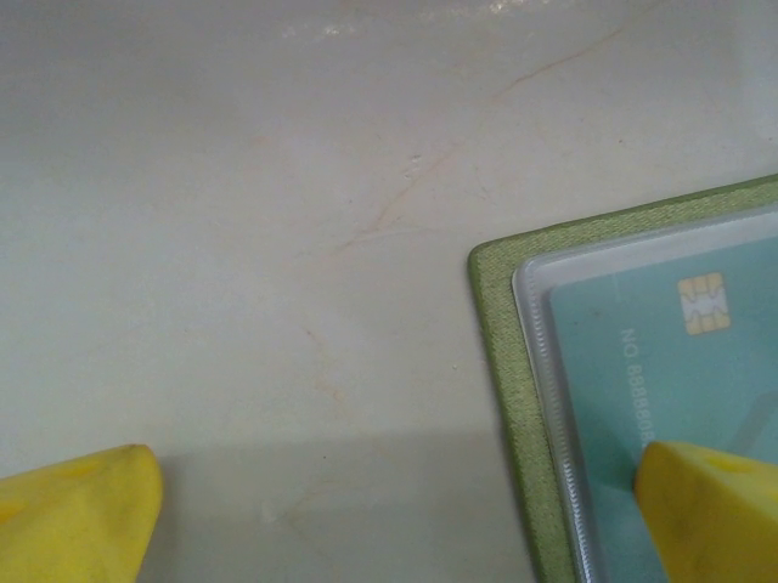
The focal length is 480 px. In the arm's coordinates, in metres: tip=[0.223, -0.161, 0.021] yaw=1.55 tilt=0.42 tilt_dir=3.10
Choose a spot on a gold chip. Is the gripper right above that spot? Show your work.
Gold chip: pixel (704, 304)
Going straight down, the gripper lands at: (397, 452)
Gap right in the image ≈ 0.062 m
Gap up in the image ≈ 0.031 m
Image right, in the arm's axes = (cos(yaw), sin(yaw)) = (cos(1.55), sin(1.55)) = (0.021, 1.000)
Image up, in the arm's axes = (-sin(yaw), cos(yaw)) = (-1.000, 0.021)
Move = gap right * image right + gap up * image up = 0.062 * (0.021, 1.000) + 0.031 * (-1.000, 0.021) = (-0.030, 0.063) m
Target = tip + move = (0.223, -0.161) + (-0.030, 0.063) = (0.193, -0.098) m
Distance to move = sqrt((-0.030)^2 + 0.063^2) = 0.070 m
Lined up (within 0.02 m)? 0.070 >= 0.02, so no
